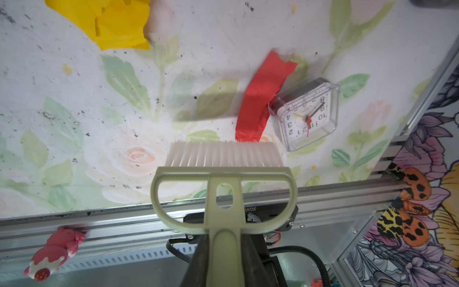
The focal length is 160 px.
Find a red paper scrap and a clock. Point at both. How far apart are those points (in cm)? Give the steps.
Red paper scrap: at (266, 83), depth ≈ 16.1 cm
Clock: at (303, 107), depth ≈ 15.5 cm
Gap across the image ≈ 4.2 cm
Depth gap = 16.1 - 15.5 = 0.6 cm
Total distance = √(gap across the image² + depth gap²) = √(4.2² + 0.6²) = 4.2 cm
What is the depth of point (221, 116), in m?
0.180
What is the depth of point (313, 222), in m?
0.320
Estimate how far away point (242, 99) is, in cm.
17.3
